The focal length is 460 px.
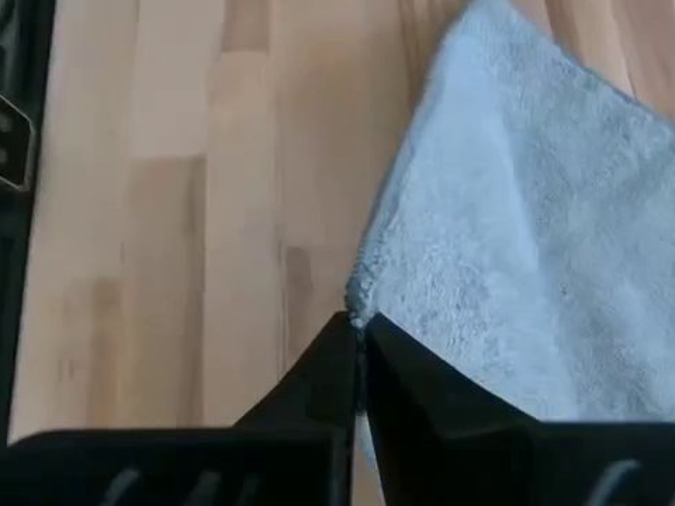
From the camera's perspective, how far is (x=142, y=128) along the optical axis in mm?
261

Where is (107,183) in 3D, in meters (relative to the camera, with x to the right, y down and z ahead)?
(-0.130, -0.039, 0.251)

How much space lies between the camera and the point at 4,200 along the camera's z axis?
0.23 m

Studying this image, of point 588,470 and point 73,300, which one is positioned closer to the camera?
point 588,470

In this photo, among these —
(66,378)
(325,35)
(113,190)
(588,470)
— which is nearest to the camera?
(588,470)

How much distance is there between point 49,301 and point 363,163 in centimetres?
18.6

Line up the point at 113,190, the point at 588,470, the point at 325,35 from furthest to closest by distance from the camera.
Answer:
the point at 325,35 → the point at 113,190 → the point at 588,470

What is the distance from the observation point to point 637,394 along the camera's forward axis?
239mm

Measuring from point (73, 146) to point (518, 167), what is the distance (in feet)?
0.84

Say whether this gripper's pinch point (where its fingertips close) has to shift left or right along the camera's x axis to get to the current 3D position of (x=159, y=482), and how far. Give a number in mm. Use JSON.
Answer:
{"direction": "left", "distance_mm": 20}

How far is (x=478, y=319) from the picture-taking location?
23.7cm

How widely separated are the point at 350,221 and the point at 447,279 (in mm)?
61

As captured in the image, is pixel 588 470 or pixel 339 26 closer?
pixel 588 470

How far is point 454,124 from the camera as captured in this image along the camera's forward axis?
26.8cm

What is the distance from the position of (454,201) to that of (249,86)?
139 mm

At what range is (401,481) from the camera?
0.240ft

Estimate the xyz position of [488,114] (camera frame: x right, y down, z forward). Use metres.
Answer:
(0.089, -0.082, 0.273)

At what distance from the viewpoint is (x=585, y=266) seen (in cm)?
25.5

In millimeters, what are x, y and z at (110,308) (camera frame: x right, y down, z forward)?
(-119, 29, 233)

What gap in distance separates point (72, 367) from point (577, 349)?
10.33 inches

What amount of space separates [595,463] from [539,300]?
0.23m

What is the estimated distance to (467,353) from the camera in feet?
0.76

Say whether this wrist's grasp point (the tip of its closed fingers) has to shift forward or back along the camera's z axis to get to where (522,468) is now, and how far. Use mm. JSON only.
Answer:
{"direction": "back", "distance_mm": 71}

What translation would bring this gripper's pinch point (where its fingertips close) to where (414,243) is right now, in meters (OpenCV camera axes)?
(0.034, -0.024, 0.131)

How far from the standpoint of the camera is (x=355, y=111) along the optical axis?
0.27 m

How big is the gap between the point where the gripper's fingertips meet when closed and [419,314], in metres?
0.13

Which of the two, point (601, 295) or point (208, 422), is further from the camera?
point (601, 295)
